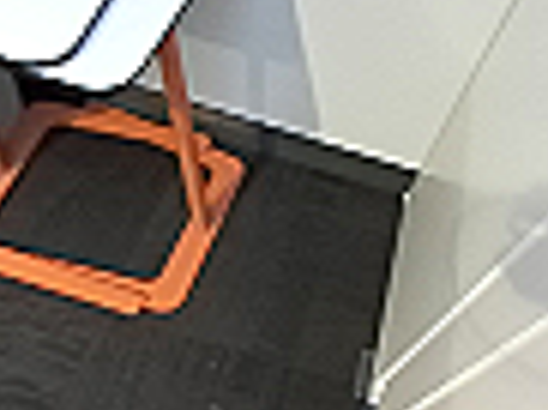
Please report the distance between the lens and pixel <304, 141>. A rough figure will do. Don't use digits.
one hundred thirty-one centimetres
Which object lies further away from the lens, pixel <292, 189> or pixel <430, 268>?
pixel <292, 189>
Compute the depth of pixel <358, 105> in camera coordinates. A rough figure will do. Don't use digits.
one hundred twenty-two centimetres
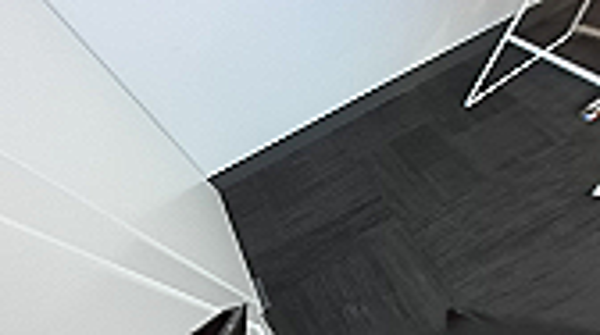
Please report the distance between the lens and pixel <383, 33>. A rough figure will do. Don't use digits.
one hundred thirteen centimetres
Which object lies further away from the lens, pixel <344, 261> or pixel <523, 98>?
pixel <523, 98>
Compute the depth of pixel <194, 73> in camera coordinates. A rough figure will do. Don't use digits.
ninety-four centimetres
